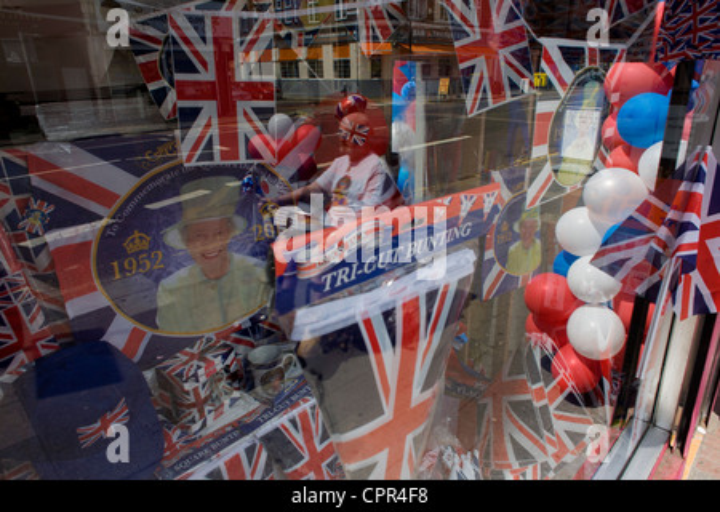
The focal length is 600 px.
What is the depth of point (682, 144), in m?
2.078
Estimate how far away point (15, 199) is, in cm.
136.9
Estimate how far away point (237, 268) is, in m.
1.674
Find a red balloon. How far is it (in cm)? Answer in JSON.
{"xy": [636, 80], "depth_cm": 220.7}
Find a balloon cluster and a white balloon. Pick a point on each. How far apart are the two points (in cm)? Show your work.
Balloon cluster: pixel (580, 232), depth ≈ 228.6 cm
White balloon: pixel (613, 194), depth ≈ 215.7 cm
Offset in the image plane ≈ 15.2 cm
Depth offset = 228.6 - 215.7 = 12.9 cm
Distance = √(offset in the image plane² + depth offset²) = √(15.2² + 12.9²) = 19.9 cm
